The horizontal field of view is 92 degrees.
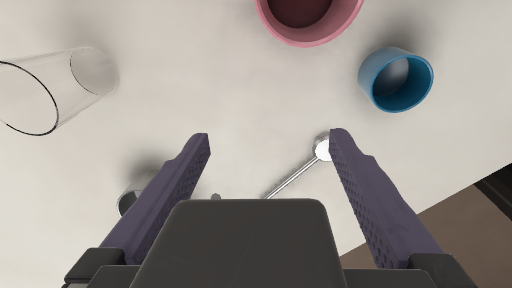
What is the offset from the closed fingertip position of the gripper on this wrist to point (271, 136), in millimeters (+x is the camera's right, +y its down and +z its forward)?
(14, -9, 180)

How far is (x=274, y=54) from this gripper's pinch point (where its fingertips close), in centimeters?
16.3

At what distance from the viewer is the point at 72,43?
0.31 metres

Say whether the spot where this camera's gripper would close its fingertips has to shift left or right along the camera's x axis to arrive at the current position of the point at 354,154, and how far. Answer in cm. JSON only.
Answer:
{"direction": "right", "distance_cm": 4.2}

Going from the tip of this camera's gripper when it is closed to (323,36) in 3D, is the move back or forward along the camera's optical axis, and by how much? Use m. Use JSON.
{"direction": "forward", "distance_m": 0.031}

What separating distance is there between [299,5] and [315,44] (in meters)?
0.09

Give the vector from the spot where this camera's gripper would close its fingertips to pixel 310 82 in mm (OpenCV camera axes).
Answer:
(59, -75, 138)

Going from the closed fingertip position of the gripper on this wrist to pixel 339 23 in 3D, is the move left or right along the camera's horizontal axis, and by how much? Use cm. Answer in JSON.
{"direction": "right", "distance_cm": 5.9}

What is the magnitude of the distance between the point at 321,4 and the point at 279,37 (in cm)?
10.2

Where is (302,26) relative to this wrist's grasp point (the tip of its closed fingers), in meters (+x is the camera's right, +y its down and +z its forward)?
(0.043, -0.127, 0.102)

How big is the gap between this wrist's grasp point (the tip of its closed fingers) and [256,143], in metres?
0.19

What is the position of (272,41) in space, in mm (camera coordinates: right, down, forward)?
(19, -119, 286)

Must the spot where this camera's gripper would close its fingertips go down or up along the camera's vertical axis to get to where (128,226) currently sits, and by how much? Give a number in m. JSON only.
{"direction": "down", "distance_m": 0.032}

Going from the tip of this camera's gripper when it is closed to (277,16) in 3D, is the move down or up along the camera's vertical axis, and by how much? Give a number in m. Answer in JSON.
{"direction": "up", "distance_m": 0.137}

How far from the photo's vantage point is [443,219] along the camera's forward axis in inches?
52.57

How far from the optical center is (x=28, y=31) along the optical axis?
0.993ft

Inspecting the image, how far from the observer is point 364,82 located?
27.1 centimetres

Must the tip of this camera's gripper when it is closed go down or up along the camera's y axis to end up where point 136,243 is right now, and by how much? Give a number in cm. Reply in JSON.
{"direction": "down", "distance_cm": 3.5}

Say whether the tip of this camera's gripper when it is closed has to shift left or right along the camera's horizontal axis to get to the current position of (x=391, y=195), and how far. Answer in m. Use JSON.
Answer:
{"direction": "right", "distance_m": 0.045}

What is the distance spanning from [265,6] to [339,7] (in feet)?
0.22
